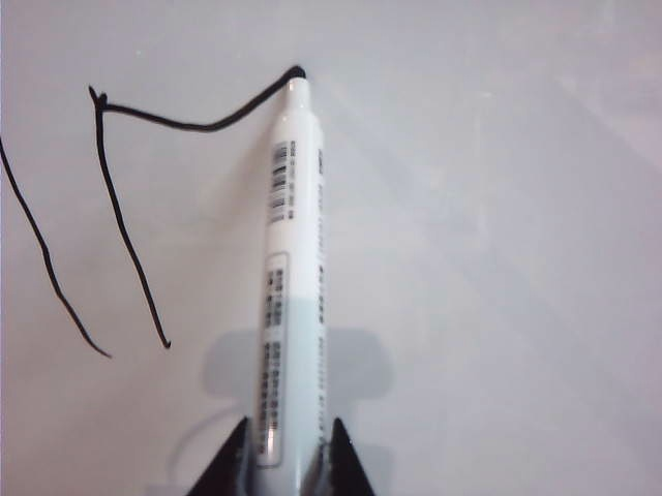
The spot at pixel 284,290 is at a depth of 0.102 meters.
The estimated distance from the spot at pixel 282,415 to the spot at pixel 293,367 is 0.010 meters.
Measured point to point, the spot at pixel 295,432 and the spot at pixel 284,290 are 0.030 meters apart.
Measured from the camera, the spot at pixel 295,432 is 0.084 meters away.
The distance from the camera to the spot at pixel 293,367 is 0.092 meters.
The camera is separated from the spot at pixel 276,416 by 0.086 meters.
